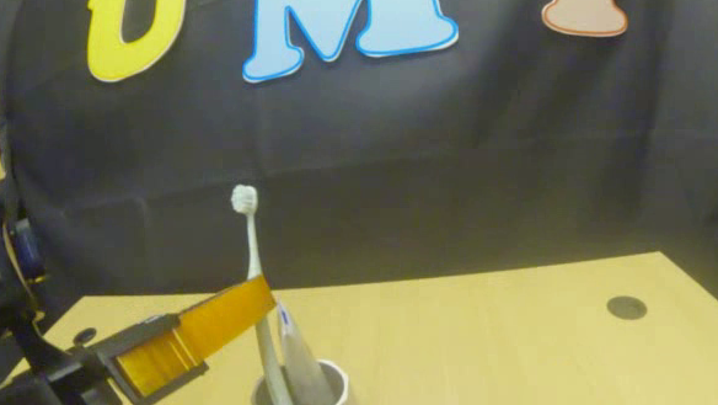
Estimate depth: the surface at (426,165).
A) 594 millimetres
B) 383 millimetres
A

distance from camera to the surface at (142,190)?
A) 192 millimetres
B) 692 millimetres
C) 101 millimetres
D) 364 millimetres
B

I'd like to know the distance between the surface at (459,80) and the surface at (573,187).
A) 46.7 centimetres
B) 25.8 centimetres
B

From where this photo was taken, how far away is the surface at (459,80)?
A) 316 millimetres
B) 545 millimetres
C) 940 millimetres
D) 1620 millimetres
B

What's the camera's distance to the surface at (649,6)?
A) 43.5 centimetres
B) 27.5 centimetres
A

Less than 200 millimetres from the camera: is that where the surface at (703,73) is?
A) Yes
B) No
B

